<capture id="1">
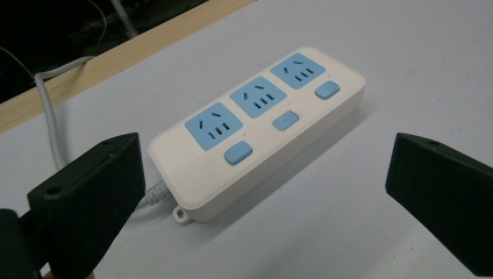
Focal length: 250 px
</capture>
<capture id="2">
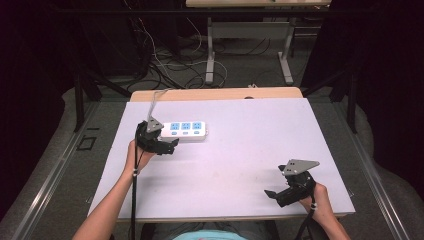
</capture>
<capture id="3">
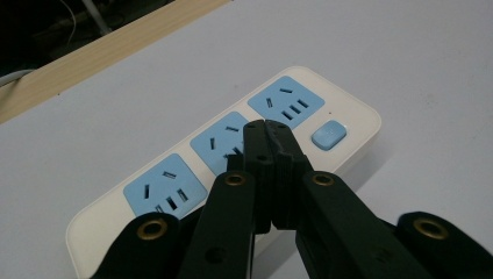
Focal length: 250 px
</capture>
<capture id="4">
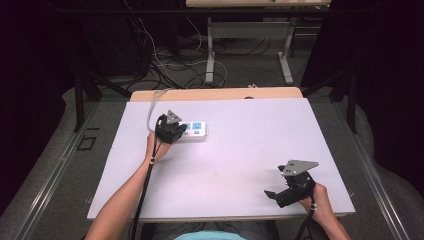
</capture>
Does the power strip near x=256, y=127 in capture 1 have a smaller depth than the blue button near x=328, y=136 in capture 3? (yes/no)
no

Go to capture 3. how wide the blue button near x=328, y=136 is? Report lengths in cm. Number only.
1.2

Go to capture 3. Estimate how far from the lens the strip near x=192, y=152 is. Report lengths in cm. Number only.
13.7

